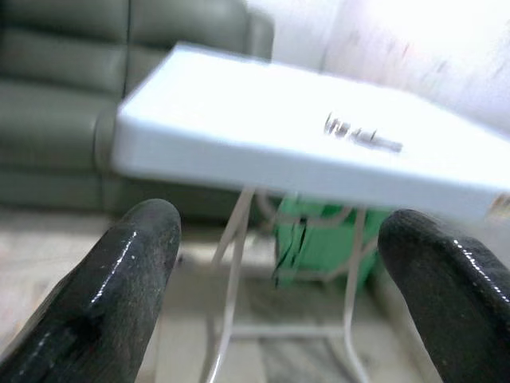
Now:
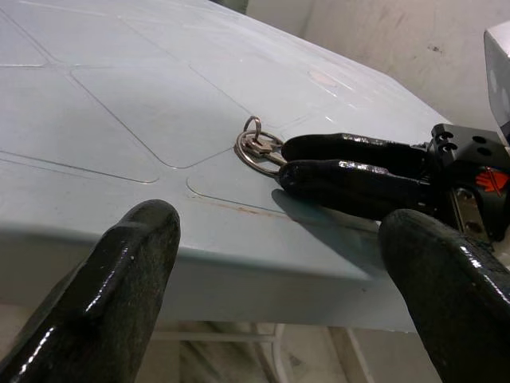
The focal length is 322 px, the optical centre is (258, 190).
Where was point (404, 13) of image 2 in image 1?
[407, 45]
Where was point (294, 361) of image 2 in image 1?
[365, 357]
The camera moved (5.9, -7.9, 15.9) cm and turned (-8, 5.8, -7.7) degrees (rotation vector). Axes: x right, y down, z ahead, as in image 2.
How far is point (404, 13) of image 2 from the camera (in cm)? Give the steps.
In image 1: (407, 45)
Lens distortion: small
With the camera's turn undone = (407, 45) rotated by (8, -5.8, 7.7) degrees = (399, 16)
Parallax in x = 399 − 404 = -5 px, too small to triangulate
Depth ≈ 98.0 cm
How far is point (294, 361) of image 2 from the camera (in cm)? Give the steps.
In image 1: (365, 357)
Lens distortion: small
With the camera's turn undone = (365, 357) rotated by (8, -5.8, 7.7) degrees = (306, 310)
Parallax in y = 310 − 361 = -51 px
Pixels from centre = 310 − 190 = 120 px
Depth = (focal length × move down − pixels from centre × move ahead) ÷ parallax = (322 × (-7.9) − 120 × 15.9) ÷ (-51) = (-2543.8 − 1908) ÷ (-51) = -4451.8 ÷ (-51) = 87.3 cm
